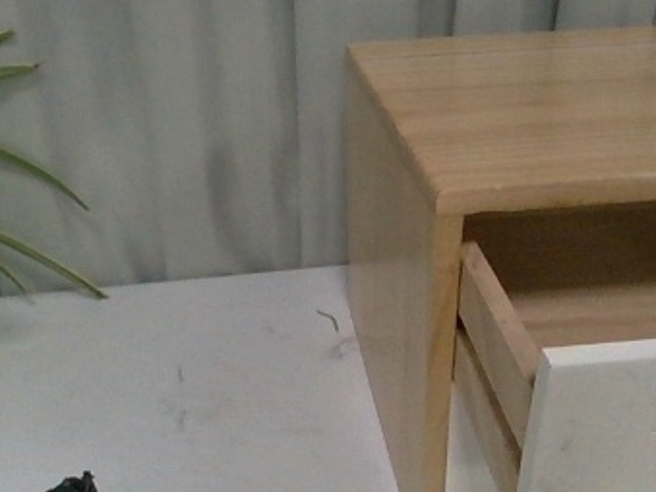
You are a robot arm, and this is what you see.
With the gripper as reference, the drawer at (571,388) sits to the right.
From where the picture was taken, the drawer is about 9 inches away.
